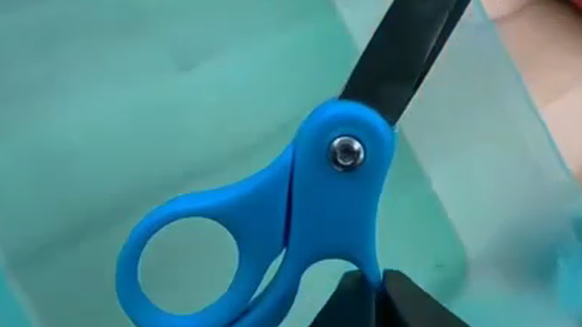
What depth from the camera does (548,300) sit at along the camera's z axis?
0.763 ft

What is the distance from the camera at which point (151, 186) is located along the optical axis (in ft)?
0.622

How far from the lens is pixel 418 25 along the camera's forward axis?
0.089 meters

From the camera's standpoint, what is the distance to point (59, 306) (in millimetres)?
171

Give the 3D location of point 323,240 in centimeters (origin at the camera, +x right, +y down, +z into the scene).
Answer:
(0.6, 1.4, 9.2)

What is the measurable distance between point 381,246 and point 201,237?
7.6 centimetres

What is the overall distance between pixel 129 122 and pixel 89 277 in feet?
0.191

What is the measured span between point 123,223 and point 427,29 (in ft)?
0.443

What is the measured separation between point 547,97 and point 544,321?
12.0 centimetres

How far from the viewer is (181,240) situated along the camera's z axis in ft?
0.618

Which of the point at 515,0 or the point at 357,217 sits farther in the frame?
the point at 515,0

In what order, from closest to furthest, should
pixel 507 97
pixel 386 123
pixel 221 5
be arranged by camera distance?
pixel 386 123 < pixel 221 5 < pixel 507 97

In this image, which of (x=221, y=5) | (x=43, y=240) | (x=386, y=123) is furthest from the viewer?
(x=221, y=5)

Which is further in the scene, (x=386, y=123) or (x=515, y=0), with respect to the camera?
(x=515, y=0)

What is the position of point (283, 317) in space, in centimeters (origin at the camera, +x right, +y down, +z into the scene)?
(-0.1, 3.1, 9.9)

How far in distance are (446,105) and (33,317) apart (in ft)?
0.637

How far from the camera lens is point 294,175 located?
90 mm

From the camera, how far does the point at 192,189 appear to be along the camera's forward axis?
194 millimetres

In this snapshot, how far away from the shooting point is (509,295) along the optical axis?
227 millimetres

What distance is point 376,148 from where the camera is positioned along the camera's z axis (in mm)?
86

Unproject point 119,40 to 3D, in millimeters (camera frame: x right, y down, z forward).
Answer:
(-65, -46, 198)
